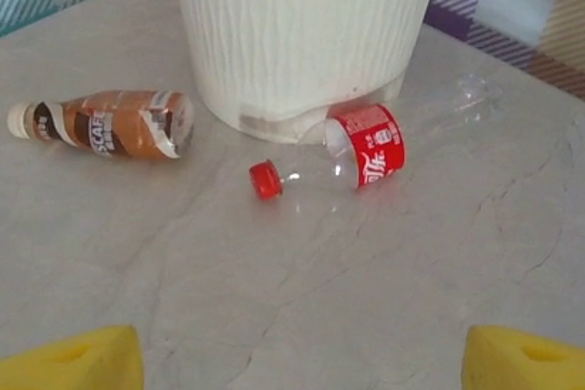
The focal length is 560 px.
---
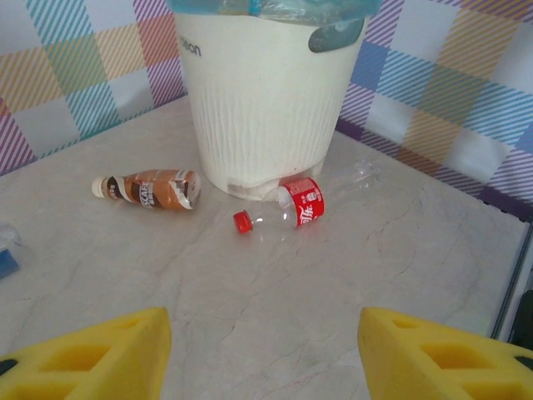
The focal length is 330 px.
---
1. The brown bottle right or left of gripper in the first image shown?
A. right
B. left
B
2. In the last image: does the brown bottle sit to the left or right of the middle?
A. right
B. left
B
